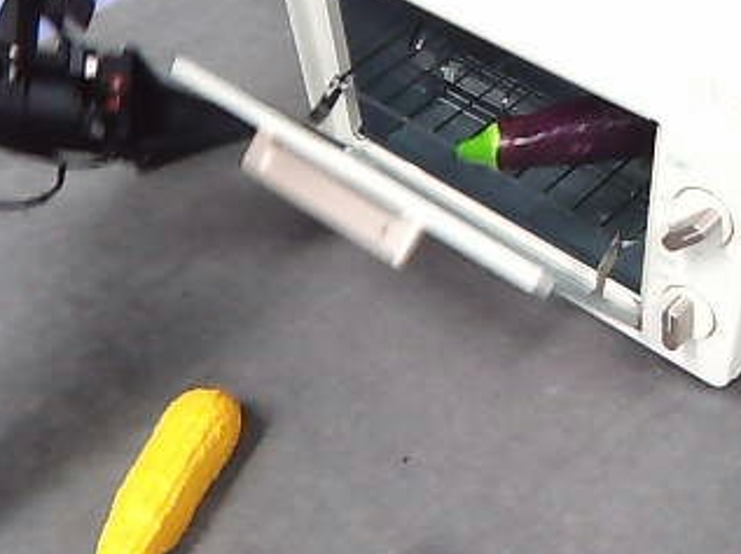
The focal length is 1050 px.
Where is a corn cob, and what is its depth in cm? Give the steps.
Location: (169, 485)
Endpoints: (131, 466), (200, 510)
Size in pixels = √((200 − 131)² + (510 − 466)²) = 82 px
True size ≈ 4.7 cm
Distance from the camera = focal length × true size / size in pixels = 1050 × 4.7 / 82 = 60.2 cm
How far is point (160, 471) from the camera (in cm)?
61.0
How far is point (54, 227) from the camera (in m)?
0.787
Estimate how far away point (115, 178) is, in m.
0.816
